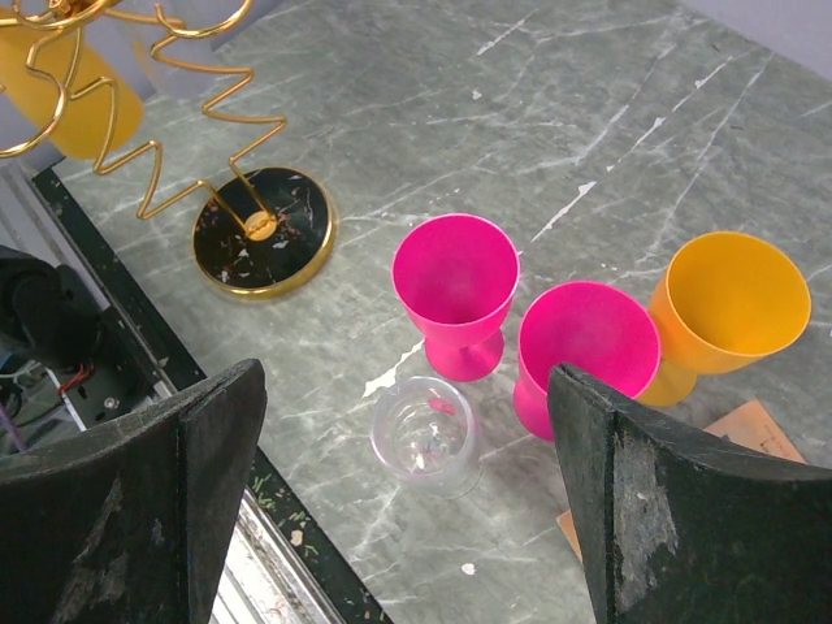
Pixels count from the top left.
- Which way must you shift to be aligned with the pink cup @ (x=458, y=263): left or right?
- Confirmed: right.
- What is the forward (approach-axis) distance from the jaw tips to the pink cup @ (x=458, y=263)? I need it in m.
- Around 0.192 m forward.
